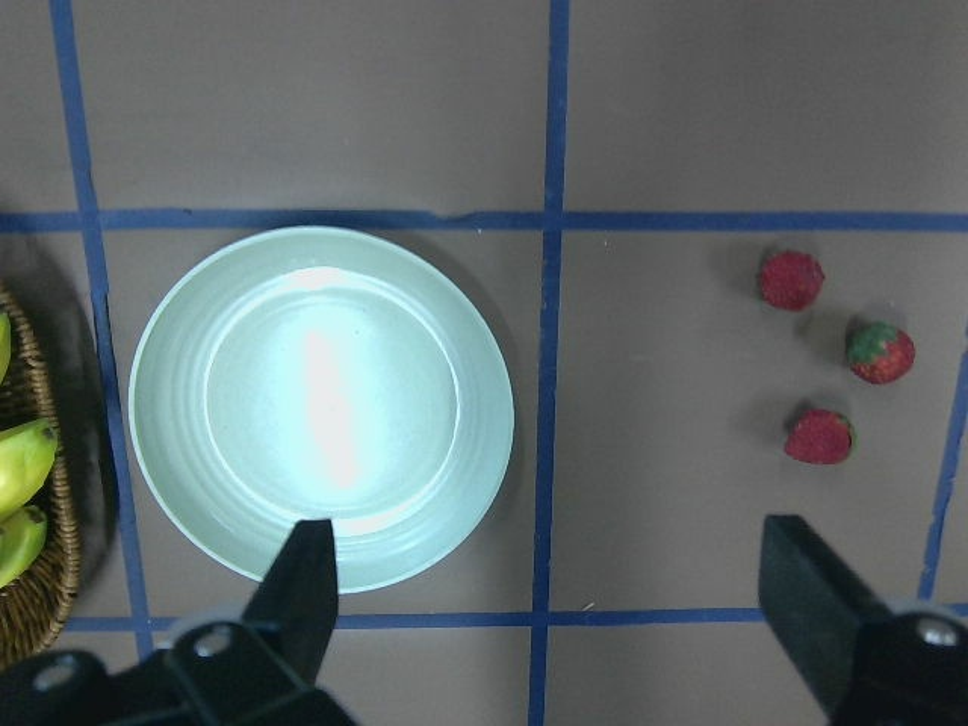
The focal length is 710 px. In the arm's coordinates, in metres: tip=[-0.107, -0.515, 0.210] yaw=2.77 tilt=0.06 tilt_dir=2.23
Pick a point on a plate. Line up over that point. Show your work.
Plate: pixel (318, 377)
Going straight down, the gripper lands at: (504, 332)
Offset right in the picture ~ -0.100 m
Offset up in the picture ~ -0.021 m
Picture right, in the arm's axes = (cos(yaw), sin(yaw)) = (cos(2.77), sin(2.77)) = (-0.932, 0.363)
Picture up, in the arm's axes = (-sin(yaw), cos(yaw)) = (-0.363, -0.932)
Move = offset right * picture right + offset up * picture up = -0.100 * (-0.932, 0.363) + (-0.021) * (-0.363, -0.932) = (0.101, -0.017) m
New position = tip + move = (-0.107, -0.515) + (0.101, -0.017) = (-0.006, -0.532) m
Length of the move = sqrt(0.101**2 + (-0.017)**2) = 0.102 m
Lined up to begin with (within 0.02 m)? 0.102 >= 0.02, so no
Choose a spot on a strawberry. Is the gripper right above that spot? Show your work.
Strawberry: pixel (879, 348)
Going straight down, the gripper lands at: (504, 332)
Offset right in the picture ~ 0.194 m
Offset up in the picture ~ -0.009 m
Picture right, in the arm's axes = (cos(yaw), sin(yaw)) = (cos(2.77), sin(2.77)) = (-0.932, 0.363)
Picture up, in the arm's axes = (-sin(yaw), cos(yaw)) = (-0.363, -0.932)
Move = offset right * picture right + offset up * picture up = 0.194 * (-0.932, 0.363) + (-0.009) * (-0.363, -0.932) = (-0.178, 0.079) m
New position = tip + move = (-0.107, -0.515) + (-0.178, 0.079) = (-0.285, -0.436) m
Length of the move = sqrt((-0.178)**2 + 0.079**2) = 0.195 m
Lined up (within 0.02 m)? 0.195 >= 0.02, so no
